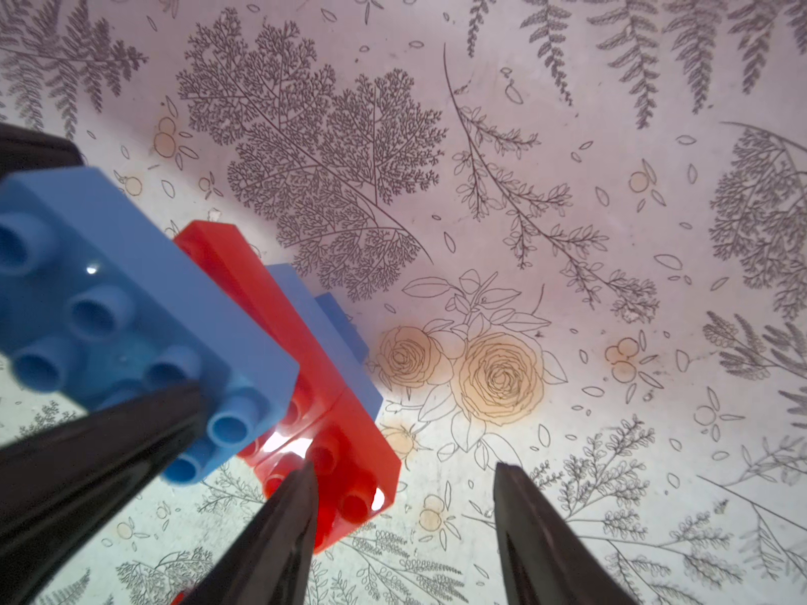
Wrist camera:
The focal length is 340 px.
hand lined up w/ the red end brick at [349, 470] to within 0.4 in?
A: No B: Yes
A
